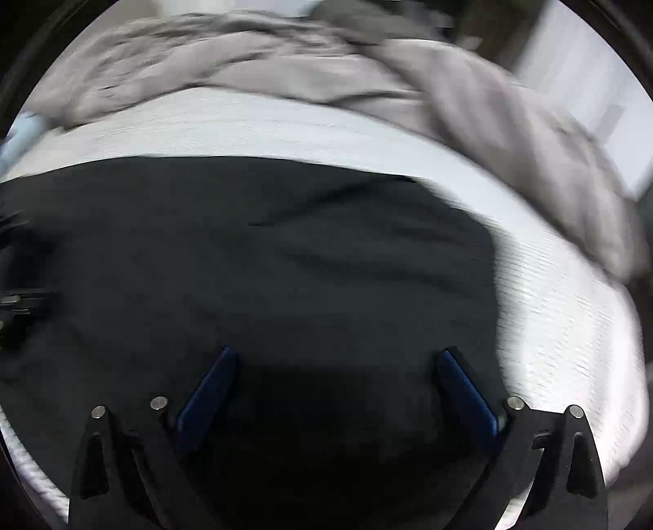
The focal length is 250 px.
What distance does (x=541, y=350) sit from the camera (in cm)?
19.0

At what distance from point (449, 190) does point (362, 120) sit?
9.03 inches

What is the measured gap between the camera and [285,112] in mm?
375

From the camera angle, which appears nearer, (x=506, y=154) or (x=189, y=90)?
(x=506, y=154)

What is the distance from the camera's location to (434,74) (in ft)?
1.087

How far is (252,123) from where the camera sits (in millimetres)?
326

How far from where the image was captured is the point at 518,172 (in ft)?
1.068

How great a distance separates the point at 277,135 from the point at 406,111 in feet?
0.826

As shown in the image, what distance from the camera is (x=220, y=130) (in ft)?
0.977

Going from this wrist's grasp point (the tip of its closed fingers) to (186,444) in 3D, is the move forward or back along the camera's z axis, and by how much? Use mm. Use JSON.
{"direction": "back", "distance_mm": 75}

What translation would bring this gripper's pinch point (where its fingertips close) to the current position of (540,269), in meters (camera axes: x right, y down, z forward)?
(0.290, -0.051, 0.141)

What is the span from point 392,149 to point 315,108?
190 mm

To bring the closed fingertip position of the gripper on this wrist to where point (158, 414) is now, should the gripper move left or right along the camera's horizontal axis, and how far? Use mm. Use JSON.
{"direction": "left", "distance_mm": 59}

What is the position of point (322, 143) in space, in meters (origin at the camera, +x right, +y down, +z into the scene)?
(-0.019, -0.192, 0.318)

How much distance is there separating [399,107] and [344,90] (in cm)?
10.9

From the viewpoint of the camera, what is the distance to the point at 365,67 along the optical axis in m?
0.378

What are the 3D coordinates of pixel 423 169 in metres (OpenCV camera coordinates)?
(0.133, -0.168, 0.342)

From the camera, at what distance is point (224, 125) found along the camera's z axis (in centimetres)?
30.8

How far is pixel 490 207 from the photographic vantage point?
0.324m

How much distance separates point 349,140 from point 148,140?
0.320m

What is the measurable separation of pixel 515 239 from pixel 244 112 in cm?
48.6

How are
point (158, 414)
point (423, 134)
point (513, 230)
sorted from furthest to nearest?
point (423, 134), point (513, 230), point (158, 414)

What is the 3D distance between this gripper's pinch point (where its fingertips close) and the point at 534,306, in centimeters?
24.7

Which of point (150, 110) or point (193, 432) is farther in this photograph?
point (150, 110)

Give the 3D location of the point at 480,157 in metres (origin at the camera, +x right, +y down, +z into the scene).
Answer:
(0.262, -0.220, 0.361)

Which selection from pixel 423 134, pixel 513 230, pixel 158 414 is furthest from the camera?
pixel 423 134

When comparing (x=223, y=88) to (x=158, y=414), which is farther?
(x=223, y=88)
